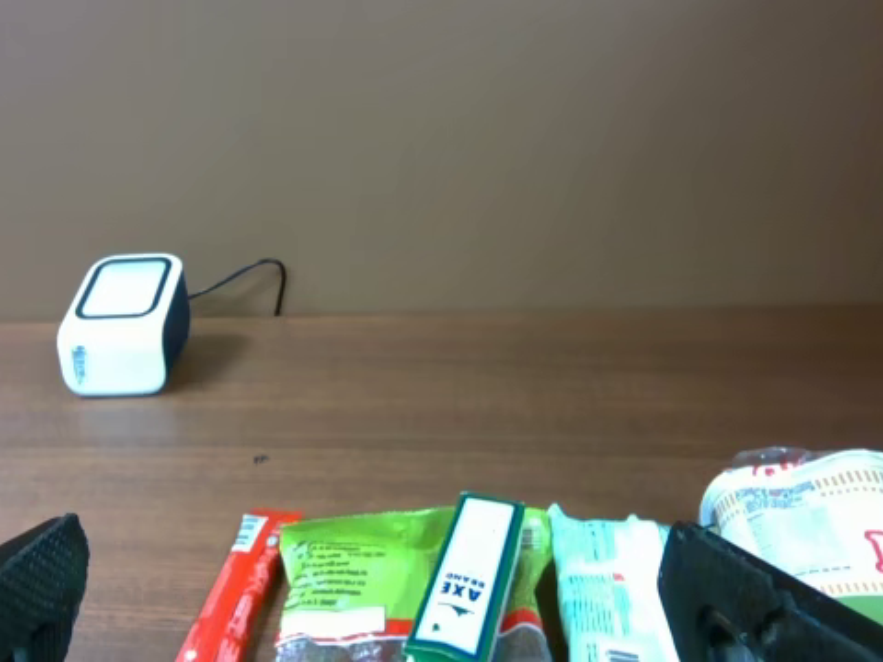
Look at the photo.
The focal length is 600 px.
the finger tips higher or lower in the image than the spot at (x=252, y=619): higher
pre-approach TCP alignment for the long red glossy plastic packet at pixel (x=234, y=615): 69 millimeters left and 177 millimeters down
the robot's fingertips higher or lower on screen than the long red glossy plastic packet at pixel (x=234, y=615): higher
